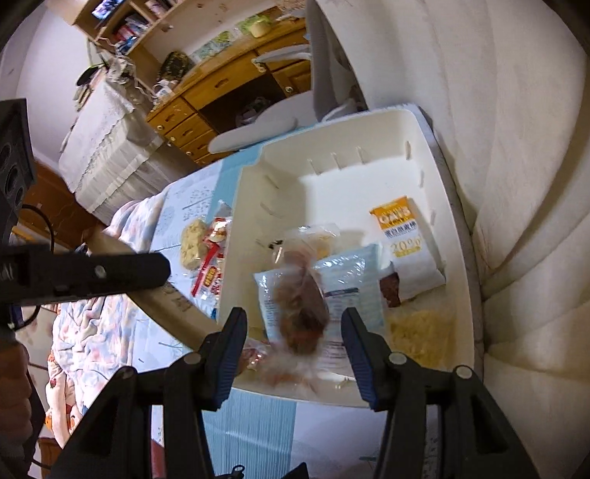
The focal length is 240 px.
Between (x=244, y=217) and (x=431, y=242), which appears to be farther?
(x=244, y=217)

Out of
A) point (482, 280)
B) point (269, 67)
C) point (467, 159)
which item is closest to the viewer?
point (467, 159)

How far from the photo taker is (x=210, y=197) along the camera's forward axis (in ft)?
1.640

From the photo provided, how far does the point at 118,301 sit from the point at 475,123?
1.181 metres

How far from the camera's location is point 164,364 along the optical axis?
1.217 feet

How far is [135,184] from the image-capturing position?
156.2 cm

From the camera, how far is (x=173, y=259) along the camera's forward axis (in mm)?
477

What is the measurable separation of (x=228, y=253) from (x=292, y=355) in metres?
0.139

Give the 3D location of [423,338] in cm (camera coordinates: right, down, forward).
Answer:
(11.9, 9.1, 18.2)

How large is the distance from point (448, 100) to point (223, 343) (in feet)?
0.925

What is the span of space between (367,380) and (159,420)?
512mm

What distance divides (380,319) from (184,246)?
374 mm

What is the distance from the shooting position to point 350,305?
0.665 feet

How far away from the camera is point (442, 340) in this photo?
0.176 metres

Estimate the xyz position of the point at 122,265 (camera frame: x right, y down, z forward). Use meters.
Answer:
(-0.082, 0.011, 0.091)

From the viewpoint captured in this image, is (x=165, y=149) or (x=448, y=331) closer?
(x=448, y=331)

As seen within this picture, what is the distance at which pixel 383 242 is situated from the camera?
0.871 feet

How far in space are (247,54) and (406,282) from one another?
117.9 cm

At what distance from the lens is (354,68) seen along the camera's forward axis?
0.366 meters

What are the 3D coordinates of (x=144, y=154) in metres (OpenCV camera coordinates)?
(-1.030, -0.601, 1.316)

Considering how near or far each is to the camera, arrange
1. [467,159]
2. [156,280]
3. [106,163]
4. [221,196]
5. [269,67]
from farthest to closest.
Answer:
[106,163] → [269,67] → [221,196] → [467,159] → [156,280]

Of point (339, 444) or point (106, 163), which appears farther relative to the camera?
point (106, 163)

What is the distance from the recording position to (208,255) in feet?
1.142
